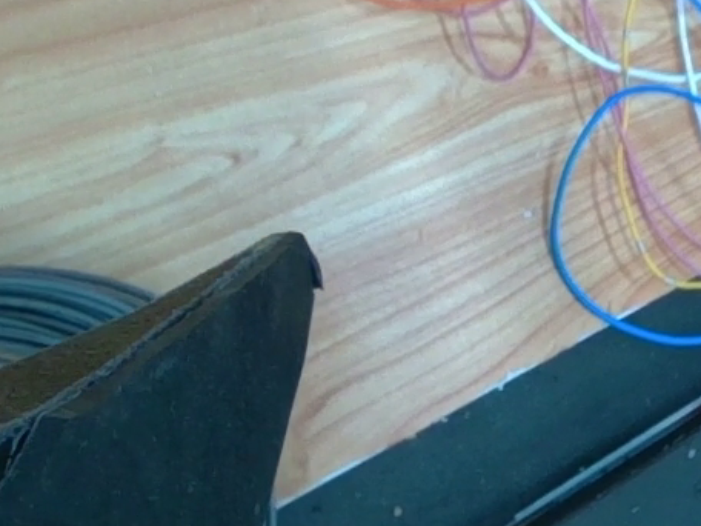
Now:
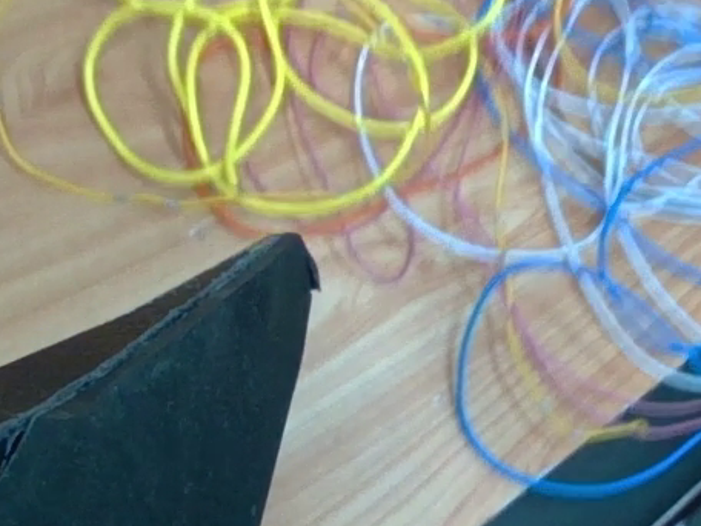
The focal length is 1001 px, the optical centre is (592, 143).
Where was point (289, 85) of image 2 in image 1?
out of view
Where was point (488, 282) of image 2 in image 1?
[603, 101]
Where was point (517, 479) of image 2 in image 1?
[598, 314]
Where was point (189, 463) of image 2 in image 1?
on the gripper
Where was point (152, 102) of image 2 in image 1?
out of view
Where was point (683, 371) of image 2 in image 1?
out of view
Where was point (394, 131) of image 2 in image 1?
out of view
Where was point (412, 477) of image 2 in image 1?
[493, 291]
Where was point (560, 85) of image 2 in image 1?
out of view
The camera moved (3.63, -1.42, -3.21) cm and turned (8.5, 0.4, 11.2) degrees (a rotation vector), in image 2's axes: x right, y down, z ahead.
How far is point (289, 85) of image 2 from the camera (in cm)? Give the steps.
Match in image 1: out of view, so can't triangulate
Depth by eye ≈ 32.0 cm
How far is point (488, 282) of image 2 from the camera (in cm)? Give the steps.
Match in image 1: (603, 101)
Lens distortion: small
With the camera's turn undone = (603, 101) rotated by (-8.5, -0.4, -11.2) degrees = (602, 248)
Parallax in x = 602 - 488 = 114 px
Pixels from centre = 602 - 592 = 10 px
Depth = (focal length × move right - pixels from centre × move ahead) / parallax = (1001 × 3.63 - 10 × (-3.21)) / 114 = (3633.63 - (-32.1)) / 114 = 3665.73 / 114 = 32.2 cm
